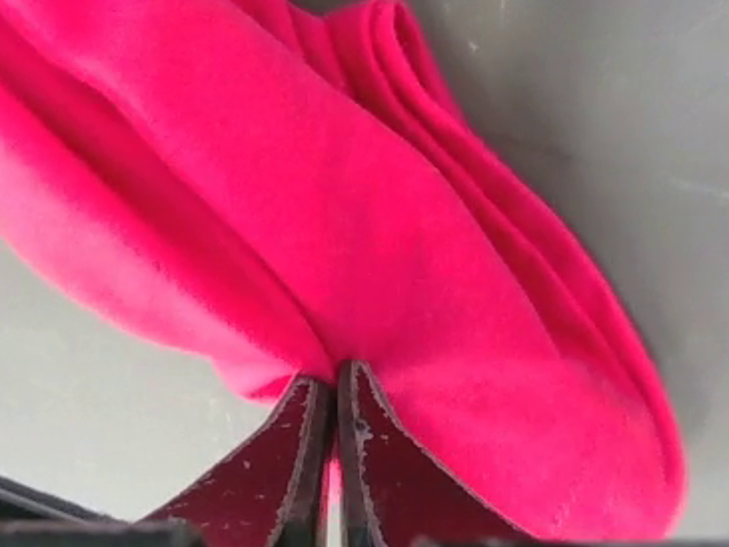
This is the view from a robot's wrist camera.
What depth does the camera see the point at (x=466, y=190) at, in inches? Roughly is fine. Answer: 6 in
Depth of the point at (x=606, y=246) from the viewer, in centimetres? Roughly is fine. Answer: 16 cm
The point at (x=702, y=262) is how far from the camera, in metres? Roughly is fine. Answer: 0.16 m
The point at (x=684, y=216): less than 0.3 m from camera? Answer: Yep
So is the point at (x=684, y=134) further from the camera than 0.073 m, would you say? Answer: Yep
